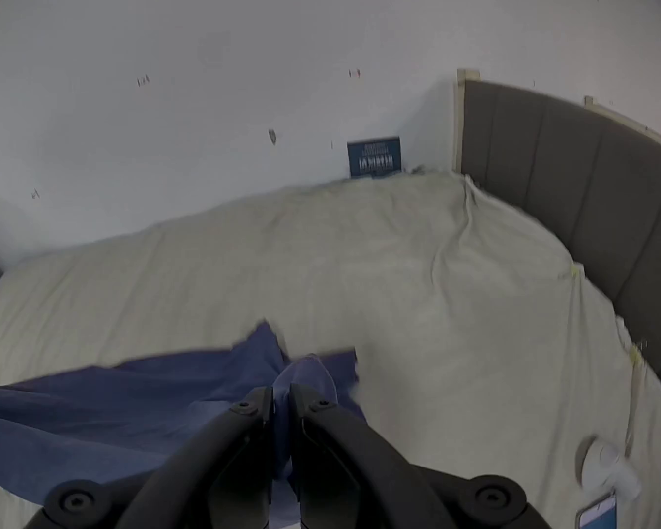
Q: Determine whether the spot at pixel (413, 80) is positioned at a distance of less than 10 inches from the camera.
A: nope
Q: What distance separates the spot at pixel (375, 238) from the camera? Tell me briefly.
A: Roughly 22.4 inches.
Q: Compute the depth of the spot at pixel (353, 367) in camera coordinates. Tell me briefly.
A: 13.5 inches or so.
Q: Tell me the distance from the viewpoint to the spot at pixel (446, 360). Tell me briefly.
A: About 13.4 inches from the camera.
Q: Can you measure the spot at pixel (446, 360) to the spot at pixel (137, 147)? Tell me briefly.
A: Looks like 38.2 inches.
